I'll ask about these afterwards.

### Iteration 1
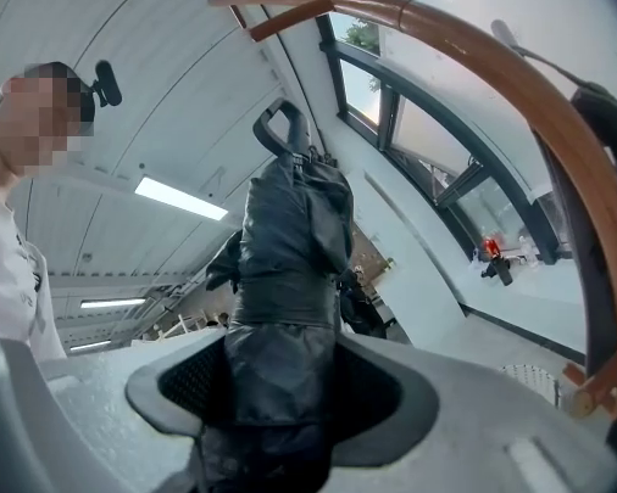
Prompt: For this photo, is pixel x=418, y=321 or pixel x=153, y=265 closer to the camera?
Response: pixel x=418, y=321

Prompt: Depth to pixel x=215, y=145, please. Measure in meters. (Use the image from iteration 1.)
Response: 1.66 metres

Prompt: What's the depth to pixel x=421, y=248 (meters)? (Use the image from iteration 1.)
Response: 1.67 metres


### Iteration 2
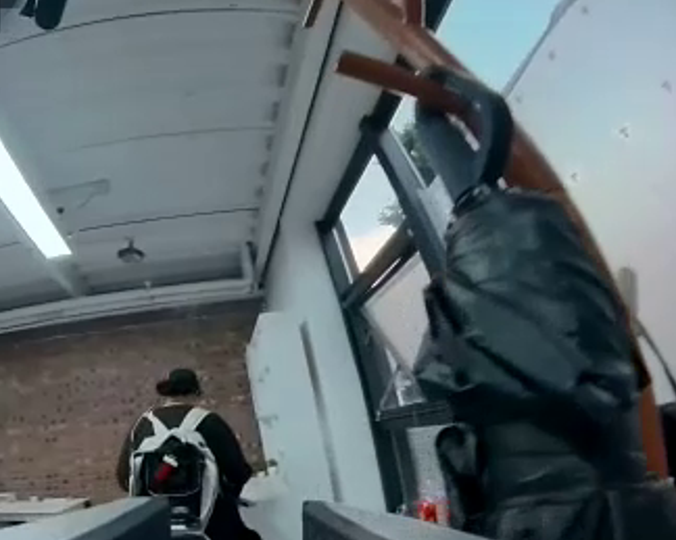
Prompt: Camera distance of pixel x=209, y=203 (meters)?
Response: 2.37 metres

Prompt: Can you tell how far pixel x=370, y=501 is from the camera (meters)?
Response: 1.62 metres

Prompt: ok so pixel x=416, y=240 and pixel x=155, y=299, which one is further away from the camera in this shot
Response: pixel x=155, y=299

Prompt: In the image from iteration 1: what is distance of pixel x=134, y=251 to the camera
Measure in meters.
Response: 2.05 metres

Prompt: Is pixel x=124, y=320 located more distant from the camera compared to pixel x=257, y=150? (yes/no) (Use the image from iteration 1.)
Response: yes

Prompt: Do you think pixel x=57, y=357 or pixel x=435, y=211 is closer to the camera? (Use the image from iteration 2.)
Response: pixel x=435, y=211

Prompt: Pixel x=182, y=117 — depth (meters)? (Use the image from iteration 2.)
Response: 1.68 metres

